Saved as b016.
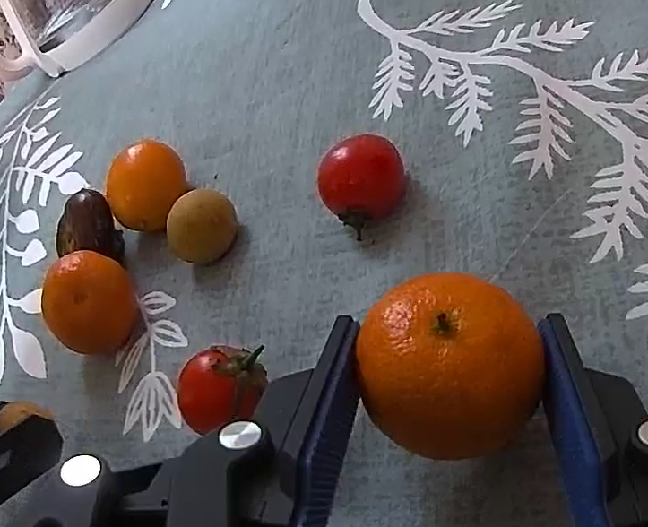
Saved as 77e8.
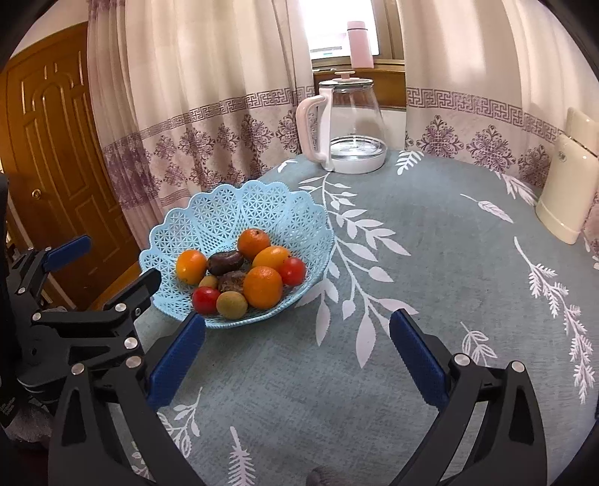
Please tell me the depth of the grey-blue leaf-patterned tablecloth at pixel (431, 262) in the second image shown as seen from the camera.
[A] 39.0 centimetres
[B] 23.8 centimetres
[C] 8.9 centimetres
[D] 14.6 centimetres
B
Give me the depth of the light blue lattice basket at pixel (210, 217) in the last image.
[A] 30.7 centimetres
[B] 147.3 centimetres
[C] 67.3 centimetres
A
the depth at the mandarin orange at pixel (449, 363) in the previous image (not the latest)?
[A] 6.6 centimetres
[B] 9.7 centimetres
B
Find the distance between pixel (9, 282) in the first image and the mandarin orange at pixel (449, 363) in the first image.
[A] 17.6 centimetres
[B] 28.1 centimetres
B
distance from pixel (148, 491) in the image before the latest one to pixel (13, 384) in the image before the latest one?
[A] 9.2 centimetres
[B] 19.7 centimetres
B
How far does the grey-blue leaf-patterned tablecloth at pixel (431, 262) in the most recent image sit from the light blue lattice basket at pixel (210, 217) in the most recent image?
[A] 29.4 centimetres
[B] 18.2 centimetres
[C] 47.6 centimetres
A
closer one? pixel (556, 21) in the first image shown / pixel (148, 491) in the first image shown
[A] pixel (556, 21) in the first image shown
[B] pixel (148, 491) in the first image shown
B
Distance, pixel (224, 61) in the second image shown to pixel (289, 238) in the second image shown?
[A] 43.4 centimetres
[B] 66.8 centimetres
B
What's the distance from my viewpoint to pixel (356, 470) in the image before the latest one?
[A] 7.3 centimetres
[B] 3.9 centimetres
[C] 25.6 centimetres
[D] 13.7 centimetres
D
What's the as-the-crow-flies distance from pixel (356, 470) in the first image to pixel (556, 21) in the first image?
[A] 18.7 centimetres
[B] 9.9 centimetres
A
